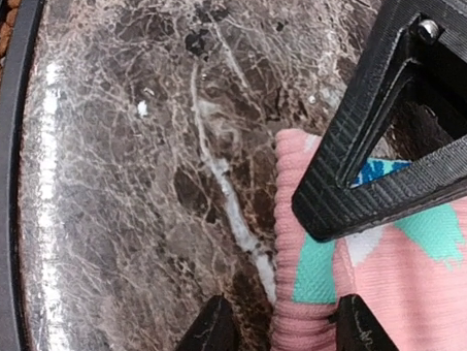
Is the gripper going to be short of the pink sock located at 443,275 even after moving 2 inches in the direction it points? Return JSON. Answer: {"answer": false}
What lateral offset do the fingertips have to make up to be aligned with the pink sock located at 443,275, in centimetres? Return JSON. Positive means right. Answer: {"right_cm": 5.9}
